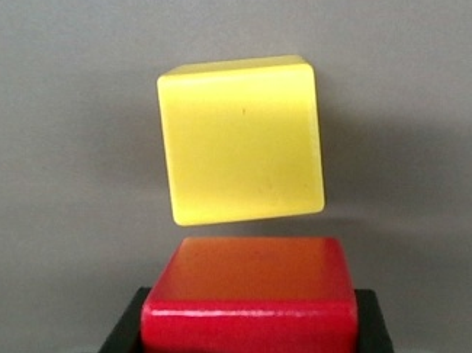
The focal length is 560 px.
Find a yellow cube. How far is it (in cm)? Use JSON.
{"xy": [238, 121], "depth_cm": 17.7}
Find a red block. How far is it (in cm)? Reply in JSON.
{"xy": [249, 318], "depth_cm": 12.6}
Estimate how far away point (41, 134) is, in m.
0.219
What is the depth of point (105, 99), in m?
0.219
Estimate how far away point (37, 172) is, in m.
0.222
